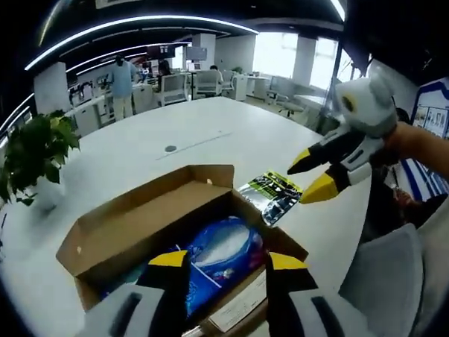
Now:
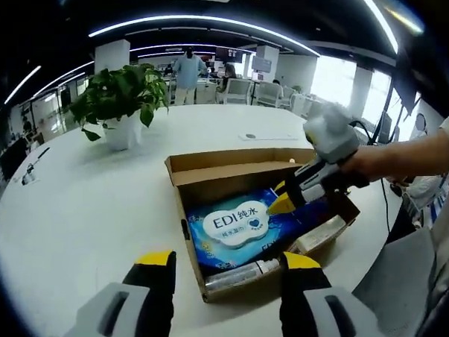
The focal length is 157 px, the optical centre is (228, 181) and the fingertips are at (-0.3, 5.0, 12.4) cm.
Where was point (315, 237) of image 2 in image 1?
[235, 311]
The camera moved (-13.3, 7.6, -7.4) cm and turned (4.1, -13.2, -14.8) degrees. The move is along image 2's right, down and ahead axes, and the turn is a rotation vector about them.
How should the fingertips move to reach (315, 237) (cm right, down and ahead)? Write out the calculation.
Match in image 1: (235, 311)
Lens distortion: too large to triangulate
Estimated depth ~ 19.9 cm
Right of the camera ~ 13.0 cm
Down from the camera ~ 8.4 cm
Offset = (right, down, depth) - fingertips = (13.0, 8.4, 19.9) - (-0.3, 5.0, 12.4) = (13.3, 3.4, 7.5) cm
Is that point where the fingertips would close? no
